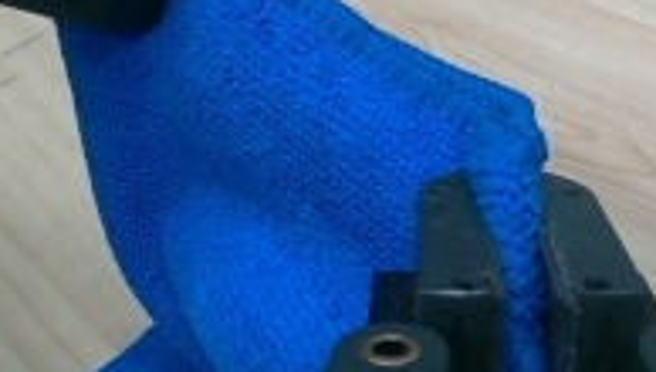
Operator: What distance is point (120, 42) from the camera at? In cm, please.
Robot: 15.4 centimetres
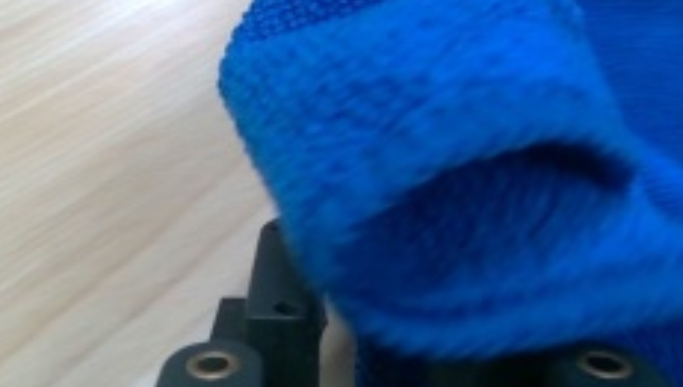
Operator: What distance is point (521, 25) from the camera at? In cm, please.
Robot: 7.7 centimetres
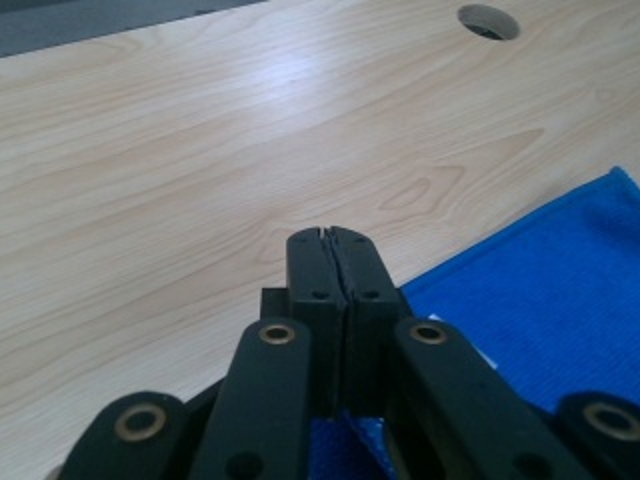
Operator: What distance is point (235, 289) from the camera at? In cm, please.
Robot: 18.1 centimetres
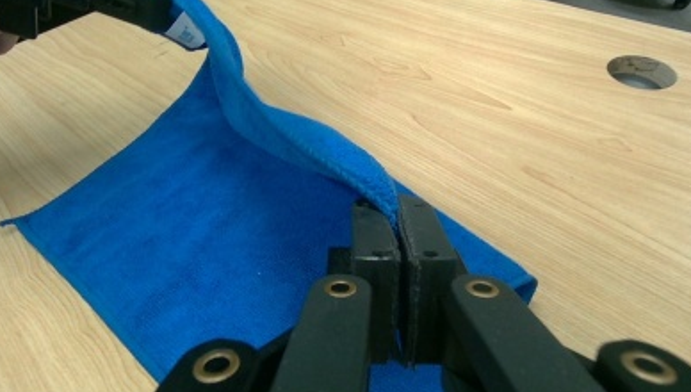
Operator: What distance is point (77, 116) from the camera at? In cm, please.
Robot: 34.1 centimetres
